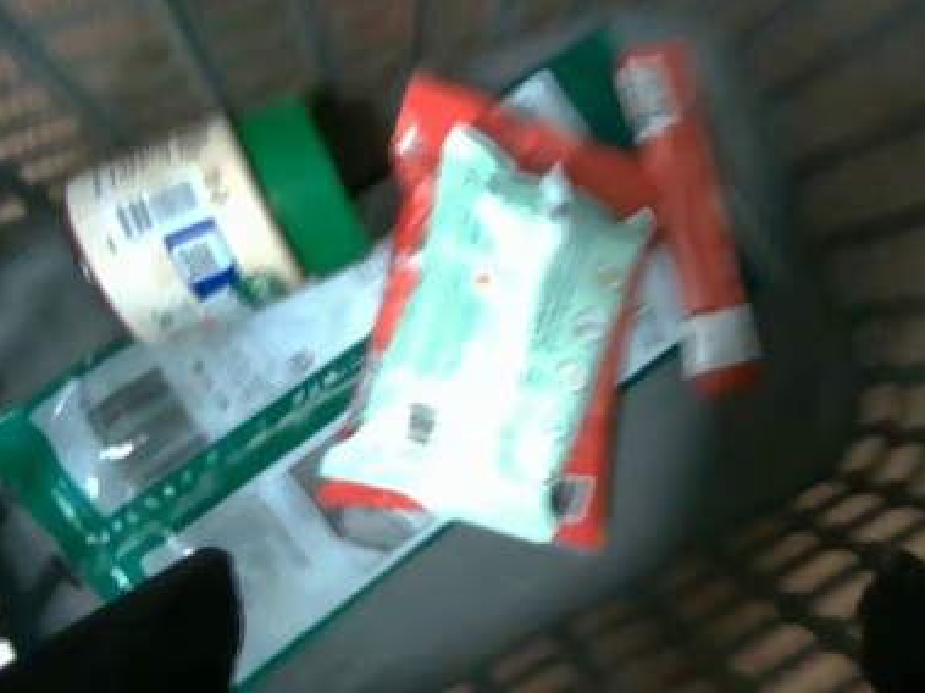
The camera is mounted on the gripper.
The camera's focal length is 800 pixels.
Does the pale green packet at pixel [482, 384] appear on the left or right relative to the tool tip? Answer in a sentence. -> Pretty sure it's left.
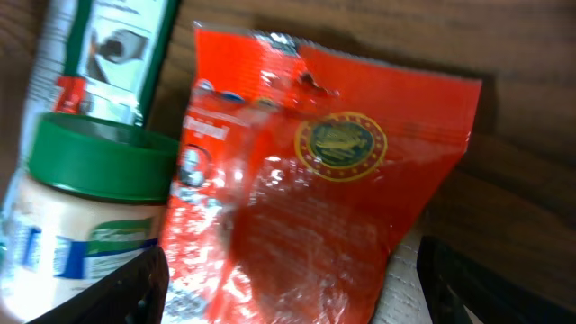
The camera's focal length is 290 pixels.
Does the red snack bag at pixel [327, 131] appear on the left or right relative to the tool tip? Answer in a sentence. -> Pretty sure it's right.
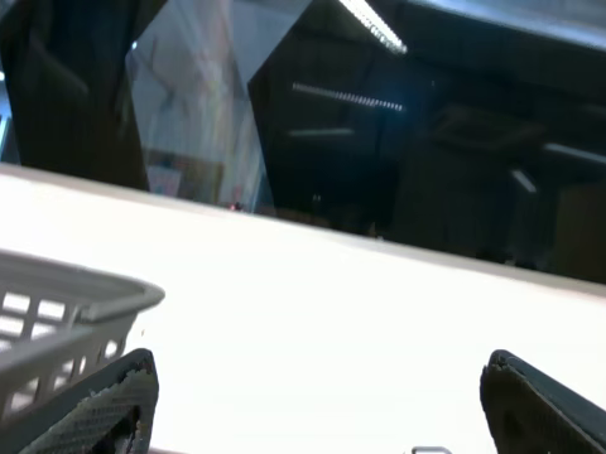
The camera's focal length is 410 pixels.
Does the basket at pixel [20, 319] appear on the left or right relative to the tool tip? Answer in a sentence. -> Pretty sure it's left.
